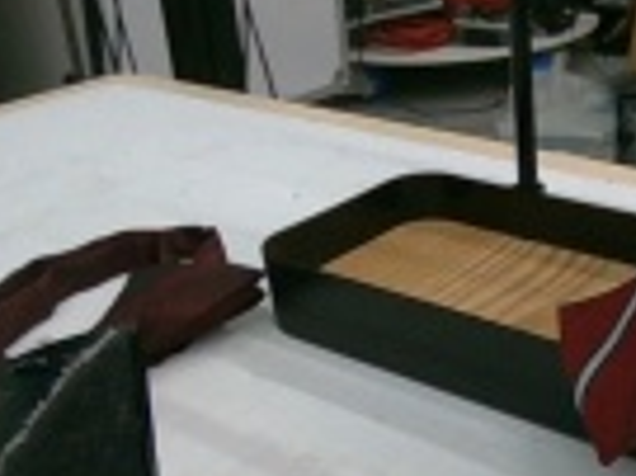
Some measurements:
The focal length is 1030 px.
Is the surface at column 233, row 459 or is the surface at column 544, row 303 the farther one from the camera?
The surface at column 544, row 303.

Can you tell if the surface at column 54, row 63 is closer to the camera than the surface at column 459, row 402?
No.

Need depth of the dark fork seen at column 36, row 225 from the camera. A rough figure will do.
Not found.

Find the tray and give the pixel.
column 567, row 351

